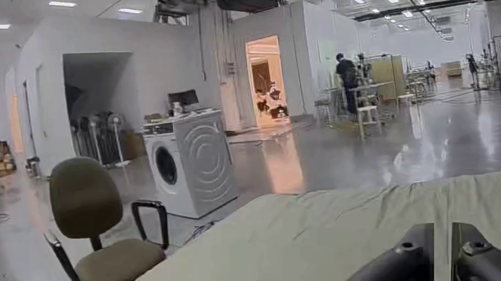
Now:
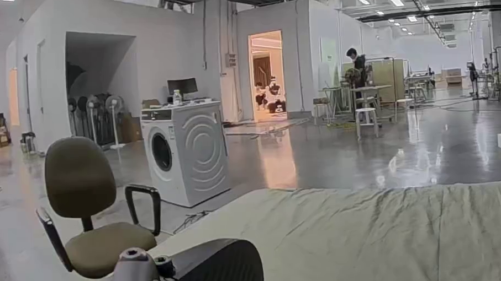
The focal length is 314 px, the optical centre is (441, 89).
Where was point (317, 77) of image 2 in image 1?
[317, 79]
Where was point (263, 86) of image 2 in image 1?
[263, 93]
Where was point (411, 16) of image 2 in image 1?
[407, 11]
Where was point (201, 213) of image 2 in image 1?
[209, 223]
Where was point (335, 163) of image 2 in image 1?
[340, 164]
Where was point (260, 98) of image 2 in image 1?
[262, 105]
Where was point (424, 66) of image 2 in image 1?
[423, 61]
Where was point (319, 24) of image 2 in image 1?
[315, 26]
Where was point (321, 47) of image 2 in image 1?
[318, 49]
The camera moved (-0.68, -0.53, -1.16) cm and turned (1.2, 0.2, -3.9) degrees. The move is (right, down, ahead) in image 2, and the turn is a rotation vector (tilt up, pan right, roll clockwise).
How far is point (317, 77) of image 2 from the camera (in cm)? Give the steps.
Match in image 1: (317, 79)
Lens distortion: too large to triangulate
Estimated depth ≈ 717.7 cm
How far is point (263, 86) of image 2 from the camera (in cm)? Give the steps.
Match in image 1: (263, 93)
Lens distortion: too large to triangulate
Estimated depth ≈ 713.0 cm
